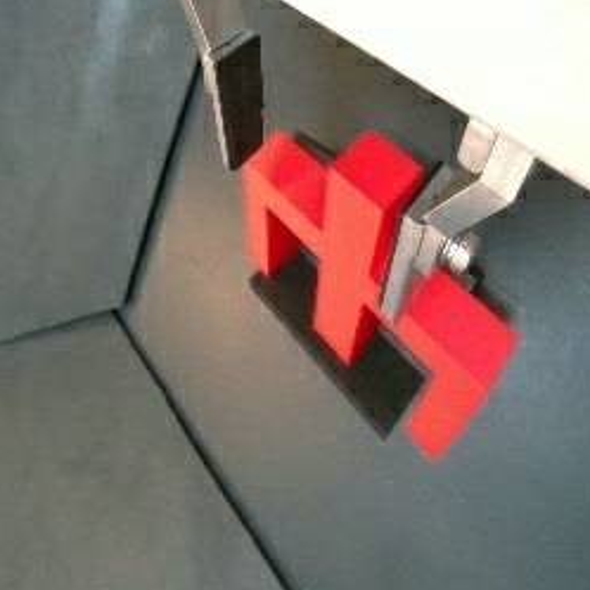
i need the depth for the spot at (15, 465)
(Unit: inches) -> 13.2 inches
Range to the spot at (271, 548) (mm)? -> 308 millimeters
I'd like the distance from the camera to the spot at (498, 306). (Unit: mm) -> 213 millimeters
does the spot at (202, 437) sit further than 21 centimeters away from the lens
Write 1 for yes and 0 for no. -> 1
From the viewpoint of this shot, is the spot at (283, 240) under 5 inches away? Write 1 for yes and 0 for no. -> 0
